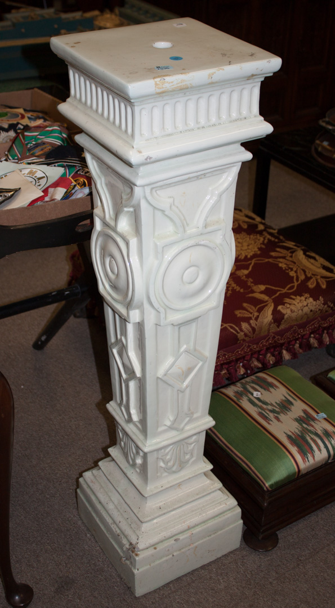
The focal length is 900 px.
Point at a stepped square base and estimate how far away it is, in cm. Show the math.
Pixel: (164, 529)
Opposite edges: (80, 515), (240, 539)
Span in pixels = sqrt((240 - 80)**2 + (539 - 515)**2) = 162 px
Physical span ~ 34.9 cm
Depth = focal length * physical span / span in pixels = 900 * 34.9 / 162 = 193.9 cm
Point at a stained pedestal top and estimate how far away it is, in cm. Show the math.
Pixel: (164, 58)
Opposite edges: (52, 48), (280, 59)
Span in pixels = sqrt((280 - 52)**2 + (59 - 48)**2) = 228 px
Physical span ~ 38.1 cm
Depth = focal length * physical span / span in pixels = 900 * 38.1 / 228 = 150.4 cm
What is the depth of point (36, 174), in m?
2.087
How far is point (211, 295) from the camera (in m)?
1.705
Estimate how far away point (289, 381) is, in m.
2.244
